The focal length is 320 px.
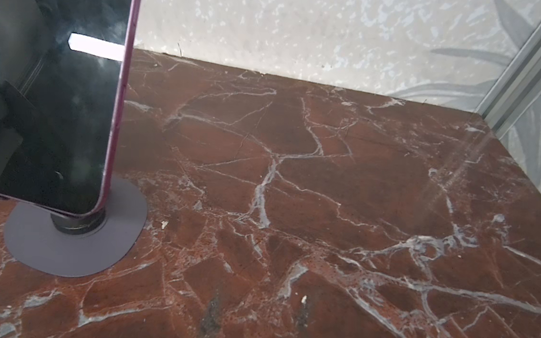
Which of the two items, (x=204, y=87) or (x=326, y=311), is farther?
(x=204, y=87)

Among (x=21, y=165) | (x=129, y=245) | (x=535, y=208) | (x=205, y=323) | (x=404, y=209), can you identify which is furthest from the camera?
(x=535, y=208)

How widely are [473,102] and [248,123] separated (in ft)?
1.121

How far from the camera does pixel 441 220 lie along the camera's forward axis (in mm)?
285

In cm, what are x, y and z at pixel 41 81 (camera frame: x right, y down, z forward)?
(-10.1, -3.6, 13.4)

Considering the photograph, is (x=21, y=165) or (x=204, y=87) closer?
(x=21, y=165)

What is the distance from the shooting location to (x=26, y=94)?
134mm

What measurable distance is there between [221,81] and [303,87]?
3.85 inches

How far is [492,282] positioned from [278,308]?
16.4cm

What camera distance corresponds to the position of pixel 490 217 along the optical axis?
30.4 cm

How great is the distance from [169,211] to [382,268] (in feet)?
0.505

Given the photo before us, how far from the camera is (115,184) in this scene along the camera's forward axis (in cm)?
22.3

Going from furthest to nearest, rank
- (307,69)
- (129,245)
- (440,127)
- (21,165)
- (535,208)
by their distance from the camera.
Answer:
(307,69) > (440,127) > (535,208) > (129,245) > (21,165)

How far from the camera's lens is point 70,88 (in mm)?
136

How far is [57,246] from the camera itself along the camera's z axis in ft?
0.582

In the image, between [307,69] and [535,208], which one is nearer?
[535,208]

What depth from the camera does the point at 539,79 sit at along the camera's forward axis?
439mm

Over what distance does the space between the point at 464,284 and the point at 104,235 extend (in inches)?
9.77

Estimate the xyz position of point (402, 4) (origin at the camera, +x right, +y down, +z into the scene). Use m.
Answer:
(0.146, -0.173, 0.418)

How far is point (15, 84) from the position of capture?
13.3 cm

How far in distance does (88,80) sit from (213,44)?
31.2 centimetres

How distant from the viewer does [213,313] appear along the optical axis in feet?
0.575

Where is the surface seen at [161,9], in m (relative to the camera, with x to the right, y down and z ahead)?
(-0.136, -0.180, 0.401)
